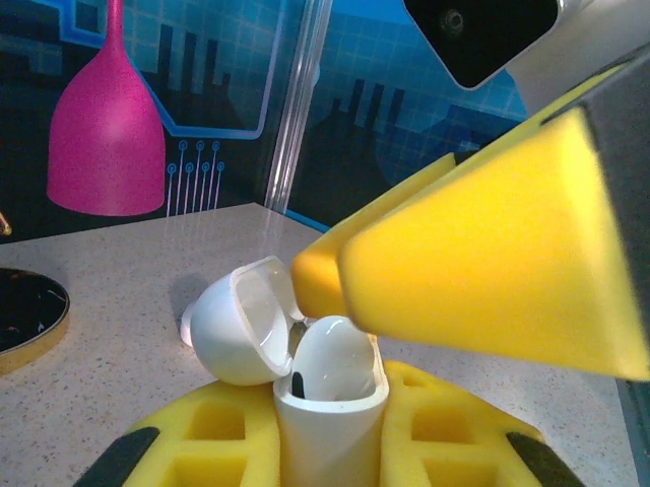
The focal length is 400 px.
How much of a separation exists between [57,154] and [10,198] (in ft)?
0.911

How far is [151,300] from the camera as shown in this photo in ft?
1.473

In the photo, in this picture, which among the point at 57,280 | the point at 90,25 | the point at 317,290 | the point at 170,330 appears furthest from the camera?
the point at 90,25

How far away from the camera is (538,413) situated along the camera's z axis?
425 mm

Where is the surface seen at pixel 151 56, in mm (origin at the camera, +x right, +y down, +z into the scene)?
(-246, -265, 556)

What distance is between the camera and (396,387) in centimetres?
7.4

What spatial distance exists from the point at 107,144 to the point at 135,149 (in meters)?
0.019

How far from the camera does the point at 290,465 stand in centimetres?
6.6

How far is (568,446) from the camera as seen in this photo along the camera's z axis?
38.7cm

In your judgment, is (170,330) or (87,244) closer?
(170,330)

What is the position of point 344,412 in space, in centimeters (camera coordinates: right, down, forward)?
(0.3, 2.7, 6.2)

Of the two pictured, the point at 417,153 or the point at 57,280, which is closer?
the point at 57,280

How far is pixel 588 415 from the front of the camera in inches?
17.45

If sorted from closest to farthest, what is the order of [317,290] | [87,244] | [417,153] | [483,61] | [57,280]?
1. [317,290]
2. [483,61]
3. [57,280]
4. [87,244]
5. [417,153]

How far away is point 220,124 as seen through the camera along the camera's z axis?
27.95 inches

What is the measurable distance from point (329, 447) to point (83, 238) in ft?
1.918

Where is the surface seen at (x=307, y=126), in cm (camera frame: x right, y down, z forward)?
(-3.8, -25.0, 84.8)

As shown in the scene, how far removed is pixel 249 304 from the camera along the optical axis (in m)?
0.071

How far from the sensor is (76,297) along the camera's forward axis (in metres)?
0.420

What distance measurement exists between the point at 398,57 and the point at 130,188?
0.591 metres

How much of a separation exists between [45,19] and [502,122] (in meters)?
0.647

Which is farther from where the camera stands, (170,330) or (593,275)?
(170,330)

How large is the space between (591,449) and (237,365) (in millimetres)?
472
